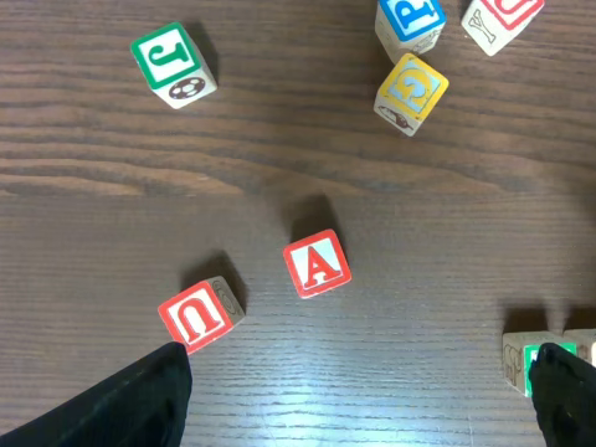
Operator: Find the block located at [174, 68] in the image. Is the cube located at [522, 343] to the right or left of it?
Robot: Right.
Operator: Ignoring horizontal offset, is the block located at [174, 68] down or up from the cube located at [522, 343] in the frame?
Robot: Up.
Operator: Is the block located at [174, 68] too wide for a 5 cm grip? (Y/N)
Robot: N.
